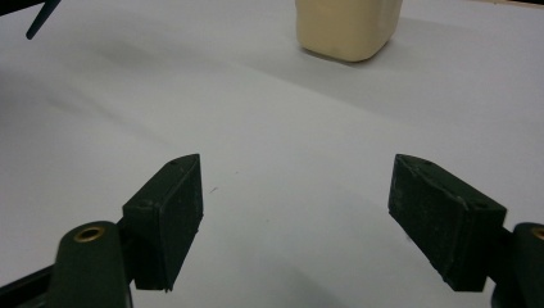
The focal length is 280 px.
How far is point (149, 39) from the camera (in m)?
0.348
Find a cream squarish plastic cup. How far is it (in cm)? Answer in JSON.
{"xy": [344, 27], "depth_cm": 23.9}
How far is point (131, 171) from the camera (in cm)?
19.7
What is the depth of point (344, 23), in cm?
23.7
